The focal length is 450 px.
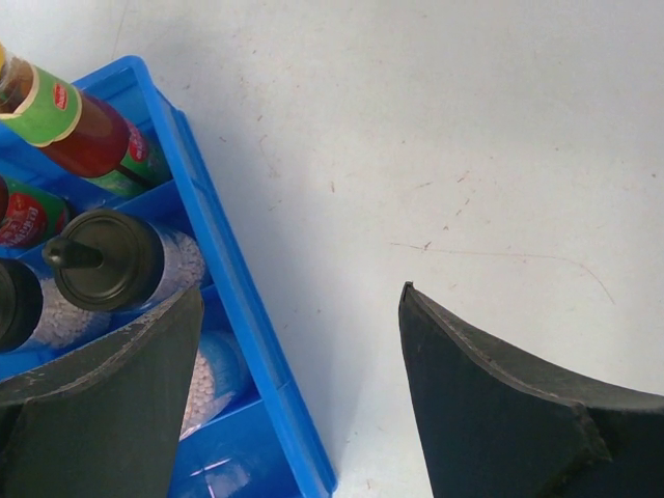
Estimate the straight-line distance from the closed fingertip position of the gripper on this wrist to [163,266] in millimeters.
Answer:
155

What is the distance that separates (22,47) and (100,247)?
30.3cm

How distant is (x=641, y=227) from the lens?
34.6 cm

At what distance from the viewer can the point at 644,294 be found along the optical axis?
33.9 cm

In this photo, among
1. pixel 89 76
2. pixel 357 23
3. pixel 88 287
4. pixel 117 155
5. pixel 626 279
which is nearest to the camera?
pixel 88 287

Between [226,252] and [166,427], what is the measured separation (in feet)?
0.708

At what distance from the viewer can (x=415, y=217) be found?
0.360m

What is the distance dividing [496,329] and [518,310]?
0.022 metres

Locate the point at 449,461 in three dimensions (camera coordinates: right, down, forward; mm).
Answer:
(26, 48, 102)

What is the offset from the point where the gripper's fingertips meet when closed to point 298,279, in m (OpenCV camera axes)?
(-0.017, 0.008, 0.211)

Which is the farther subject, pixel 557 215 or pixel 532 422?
pixel 557 215

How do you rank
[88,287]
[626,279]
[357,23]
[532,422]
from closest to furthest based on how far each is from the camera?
[532,422]
[88,287]
[626,279]
[357,23]

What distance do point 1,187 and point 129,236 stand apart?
0.394 ft

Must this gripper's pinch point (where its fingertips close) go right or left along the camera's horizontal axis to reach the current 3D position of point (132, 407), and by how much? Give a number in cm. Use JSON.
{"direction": "left", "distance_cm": 2.8}

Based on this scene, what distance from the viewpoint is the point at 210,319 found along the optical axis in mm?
355

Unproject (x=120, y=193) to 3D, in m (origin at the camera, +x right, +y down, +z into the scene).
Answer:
(-0.160, -0.042, 0.328)

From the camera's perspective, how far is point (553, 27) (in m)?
0.373

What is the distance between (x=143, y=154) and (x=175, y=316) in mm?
234

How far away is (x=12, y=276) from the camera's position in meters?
0.261

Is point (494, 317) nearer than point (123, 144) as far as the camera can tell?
No

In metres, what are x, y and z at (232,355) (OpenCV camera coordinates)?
(-0.069, 0.074, 0.307)

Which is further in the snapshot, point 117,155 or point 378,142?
point 378,142

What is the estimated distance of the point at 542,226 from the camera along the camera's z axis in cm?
35.1

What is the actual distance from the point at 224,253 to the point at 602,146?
11.76 inches

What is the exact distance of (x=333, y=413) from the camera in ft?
1.127

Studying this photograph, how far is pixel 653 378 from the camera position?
1.085 ft

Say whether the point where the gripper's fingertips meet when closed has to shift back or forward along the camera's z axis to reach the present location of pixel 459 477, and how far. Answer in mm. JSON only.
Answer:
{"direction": "back", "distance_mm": 53}
